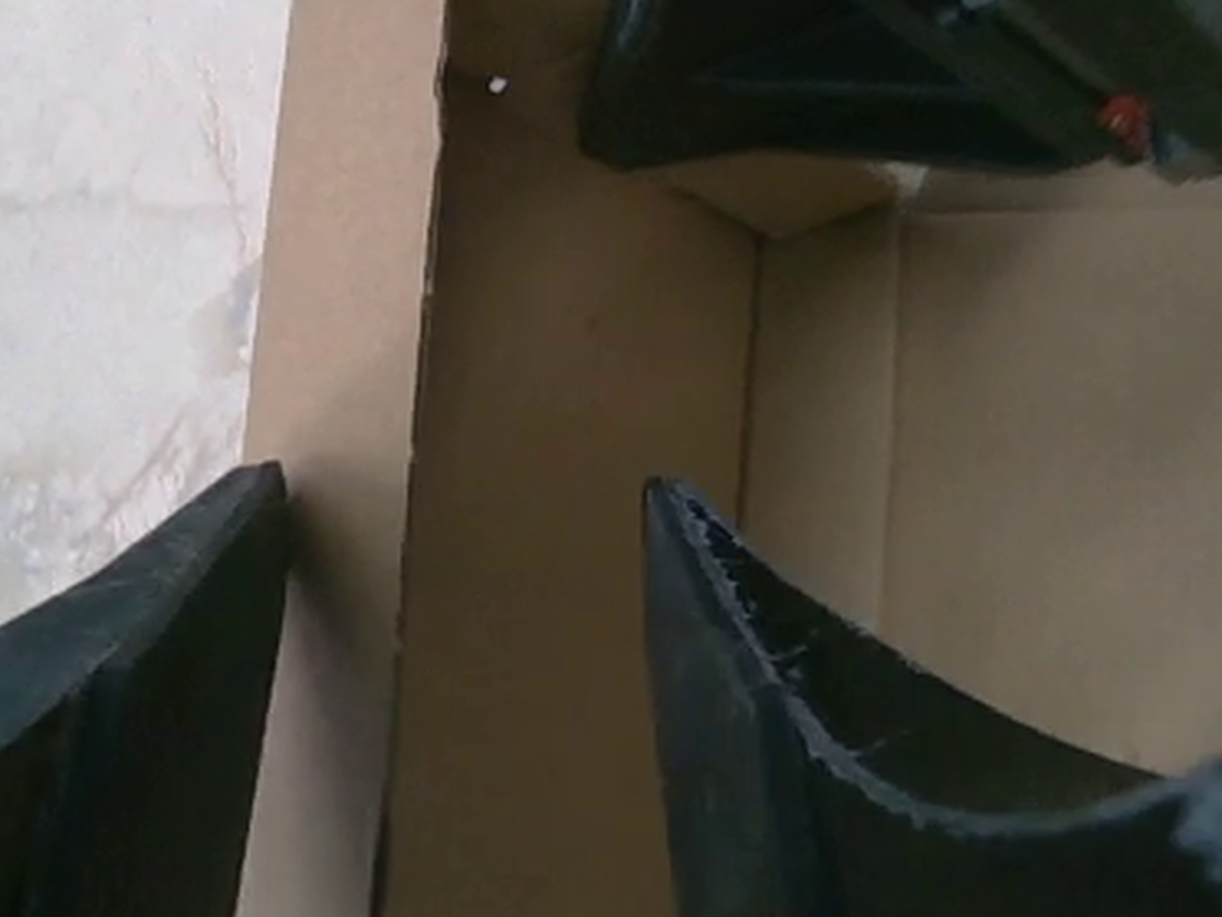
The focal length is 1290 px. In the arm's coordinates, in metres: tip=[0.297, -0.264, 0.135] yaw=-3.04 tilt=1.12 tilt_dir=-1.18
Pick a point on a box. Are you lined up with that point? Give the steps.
Box: pixel (1187, 474)
Going straight down, the gripper lands at: (462, 501)
Error right in the picture ≈ 0.070 m
Error up in the picture ≈ 0.007 m
Picture right, in the arm's axes = (cos(yaw), sin(yaw)) = (cos(-3.04), sin(-3.04)) = (-0.995, -0.101)
Picture up, in the arm's axes = (-sin(yaw), cos(yaw)) = (0.101, -0.995)
Move = error right * picture right + error up * picture up = 0.070 * (-0.995, -0.101) + 0.007 * (0.101, -0.995) = (-0.069, -0.014) m
New position = tip + move = (0.297, -0.264) + (-0.069, -0.014) = (0.228, -0.278) m
Distance to move = sqrt((-0.069)^2 + (-0.014)^2) = 0.070 m
Lined up (within 0.02 m)? 0.070 >= 0.02, so no
